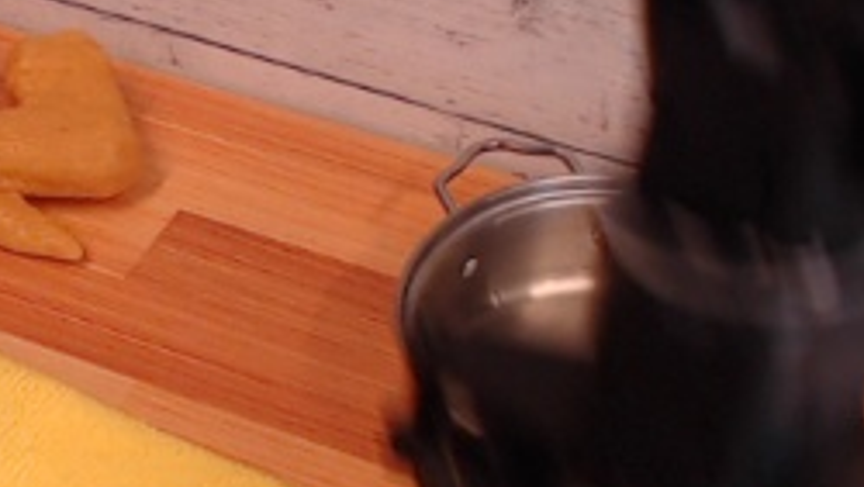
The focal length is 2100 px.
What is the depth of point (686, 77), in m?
0.280
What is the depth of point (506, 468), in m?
0.345
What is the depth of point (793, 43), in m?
0.265
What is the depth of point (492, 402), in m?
0.336
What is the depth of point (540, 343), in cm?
34.4
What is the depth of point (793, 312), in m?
0.283
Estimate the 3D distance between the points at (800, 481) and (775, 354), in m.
0.035
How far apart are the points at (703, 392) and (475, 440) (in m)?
0.052
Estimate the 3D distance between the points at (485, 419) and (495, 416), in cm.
0.2
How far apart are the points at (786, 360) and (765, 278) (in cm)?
1.8
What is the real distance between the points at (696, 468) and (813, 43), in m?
0.071
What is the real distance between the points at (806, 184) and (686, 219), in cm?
2.1
